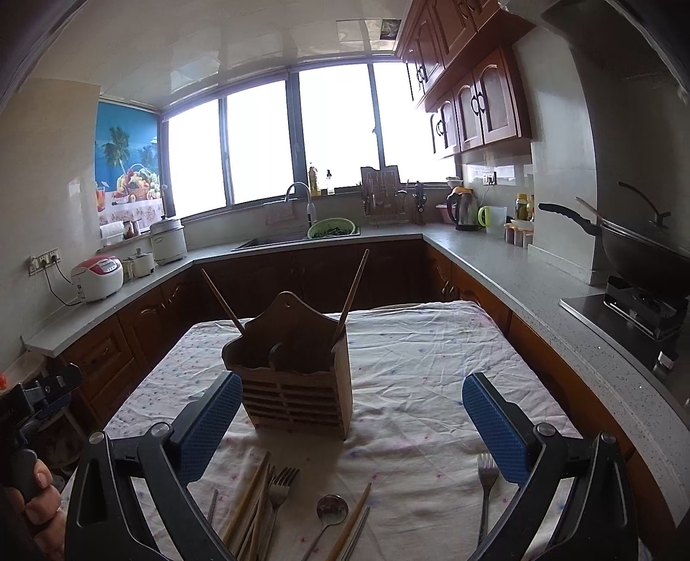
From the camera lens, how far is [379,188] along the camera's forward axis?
5.560ft

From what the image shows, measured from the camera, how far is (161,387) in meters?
0.421

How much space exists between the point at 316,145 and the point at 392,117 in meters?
0.671

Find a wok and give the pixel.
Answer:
(643,250)

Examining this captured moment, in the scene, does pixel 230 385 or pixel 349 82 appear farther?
pixel 349 82

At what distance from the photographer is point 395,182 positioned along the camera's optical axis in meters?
1.712

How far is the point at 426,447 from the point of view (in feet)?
0.939

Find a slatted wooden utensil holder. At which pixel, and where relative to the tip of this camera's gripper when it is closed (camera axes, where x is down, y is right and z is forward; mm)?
(298, 371), offset (49, -60, 160)

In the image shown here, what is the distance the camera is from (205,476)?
249 millimetres

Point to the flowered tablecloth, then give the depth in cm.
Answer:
[423,358], 46.6 cm

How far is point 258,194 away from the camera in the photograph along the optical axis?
6.781ft

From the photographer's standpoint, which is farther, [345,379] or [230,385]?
[345,379]

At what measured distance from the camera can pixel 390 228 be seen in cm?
161.0

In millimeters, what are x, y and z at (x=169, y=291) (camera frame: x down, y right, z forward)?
(-28, -1022, 1252)

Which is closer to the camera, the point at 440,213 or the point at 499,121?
the point at 499,121

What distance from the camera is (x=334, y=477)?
261mm

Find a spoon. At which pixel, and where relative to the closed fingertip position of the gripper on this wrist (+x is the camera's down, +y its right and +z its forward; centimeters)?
(330,512), offset (18.5, -2.2, 7.7)

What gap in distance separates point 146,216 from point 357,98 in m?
2.050

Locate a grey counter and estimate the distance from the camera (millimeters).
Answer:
(509, 276), 664 millimeters

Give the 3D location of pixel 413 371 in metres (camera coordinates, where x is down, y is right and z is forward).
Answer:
(0.129, 0.108, 0.436)

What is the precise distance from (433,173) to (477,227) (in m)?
0.811

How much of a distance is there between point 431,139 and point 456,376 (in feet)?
6.259

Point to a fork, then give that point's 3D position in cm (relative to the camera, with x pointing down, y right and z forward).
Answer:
(279, 488), at (22.4, -8.3, 24.4)
